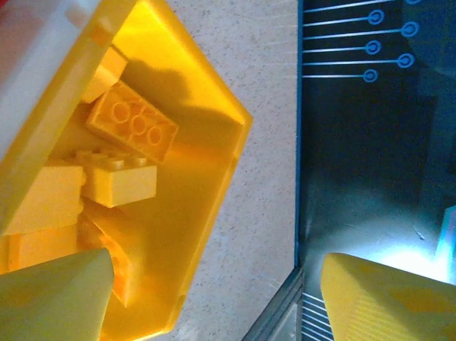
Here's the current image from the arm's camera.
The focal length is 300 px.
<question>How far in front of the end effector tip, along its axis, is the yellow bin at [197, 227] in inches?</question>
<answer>about 2.9 in</answer>
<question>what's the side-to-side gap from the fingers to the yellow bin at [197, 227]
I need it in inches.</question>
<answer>left by 0.5 in</answer>
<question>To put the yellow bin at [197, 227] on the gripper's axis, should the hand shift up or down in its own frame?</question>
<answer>down</answer>
